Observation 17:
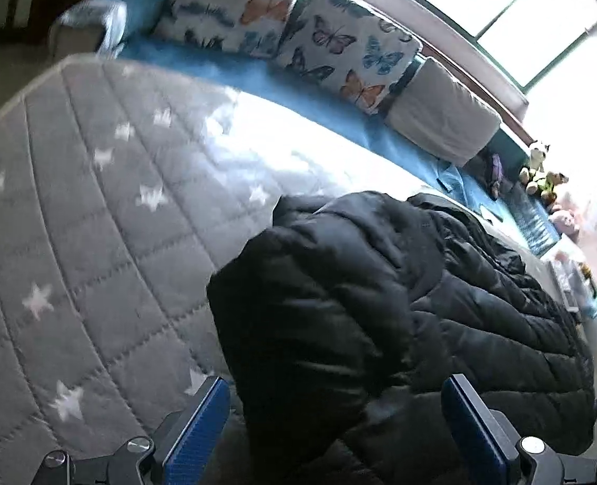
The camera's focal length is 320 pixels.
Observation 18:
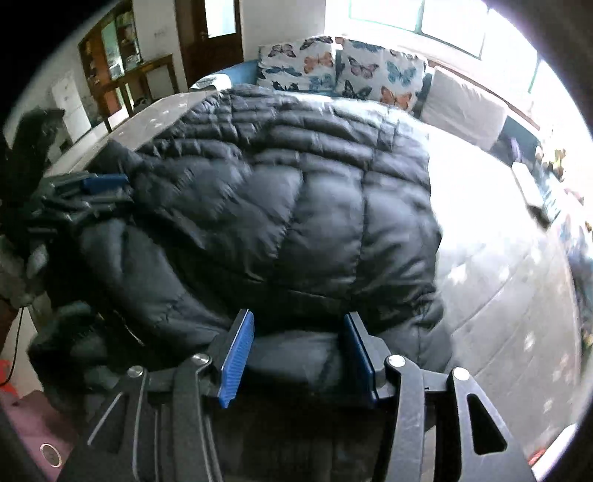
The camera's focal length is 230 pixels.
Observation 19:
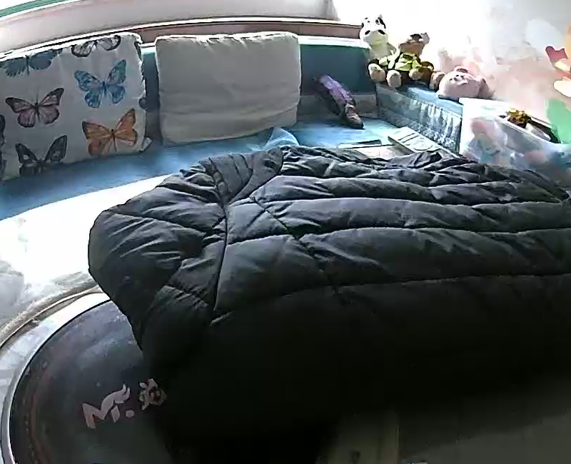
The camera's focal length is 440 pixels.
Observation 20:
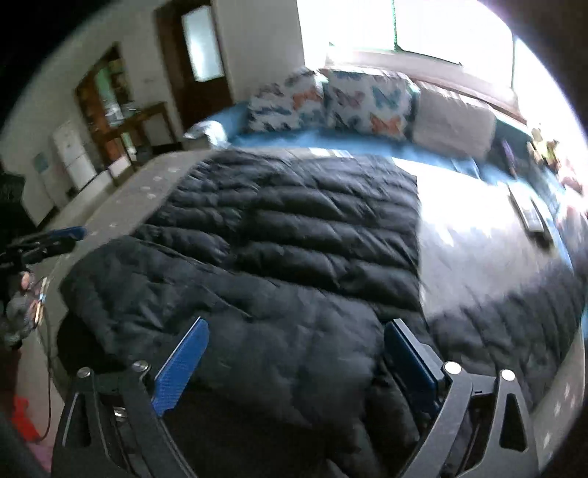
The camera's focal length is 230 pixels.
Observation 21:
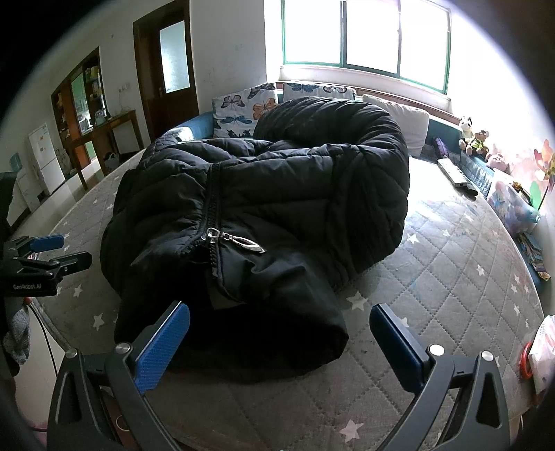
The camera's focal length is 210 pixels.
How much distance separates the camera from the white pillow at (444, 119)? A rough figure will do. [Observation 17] approx. 176 centimetres
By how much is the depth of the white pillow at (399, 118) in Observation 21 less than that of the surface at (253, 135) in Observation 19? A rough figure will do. 87 centimetres
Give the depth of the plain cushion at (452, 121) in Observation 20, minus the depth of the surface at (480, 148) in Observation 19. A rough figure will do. -82 centimetres
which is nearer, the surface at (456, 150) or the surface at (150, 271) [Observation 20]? the surface at (150, 271)
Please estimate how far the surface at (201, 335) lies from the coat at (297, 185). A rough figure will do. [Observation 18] approx. 12 centimetres
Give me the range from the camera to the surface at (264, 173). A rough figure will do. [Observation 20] approx. 31 centimetres
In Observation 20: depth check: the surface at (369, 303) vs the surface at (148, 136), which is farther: the surface at (148, 136)
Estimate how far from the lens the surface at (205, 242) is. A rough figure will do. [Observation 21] approx. 12 centimetres
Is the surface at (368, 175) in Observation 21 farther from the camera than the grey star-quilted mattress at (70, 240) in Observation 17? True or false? false
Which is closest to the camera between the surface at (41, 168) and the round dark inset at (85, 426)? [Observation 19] the round dark inset at (85, 426)
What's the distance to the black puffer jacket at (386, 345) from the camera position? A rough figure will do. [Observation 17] approx. 16 centimetres
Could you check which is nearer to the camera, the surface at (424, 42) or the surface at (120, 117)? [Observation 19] the surface at (120, 117)
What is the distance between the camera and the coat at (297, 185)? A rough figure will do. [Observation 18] approx. 16 centimetres
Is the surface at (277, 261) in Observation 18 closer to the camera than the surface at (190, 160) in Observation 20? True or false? true
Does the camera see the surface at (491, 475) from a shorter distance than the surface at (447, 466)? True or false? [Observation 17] true
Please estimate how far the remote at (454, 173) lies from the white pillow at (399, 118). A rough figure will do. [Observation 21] approx. 111 centimetres
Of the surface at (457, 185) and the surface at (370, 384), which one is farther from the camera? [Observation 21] the surface at (457, 185)
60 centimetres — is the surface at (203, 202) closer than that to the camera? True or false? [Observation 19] true
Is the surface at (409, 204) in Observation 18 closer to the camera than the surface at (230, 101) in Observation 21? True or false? true
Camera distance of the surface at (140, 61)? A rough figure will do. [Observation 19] approx. 174 centimetres
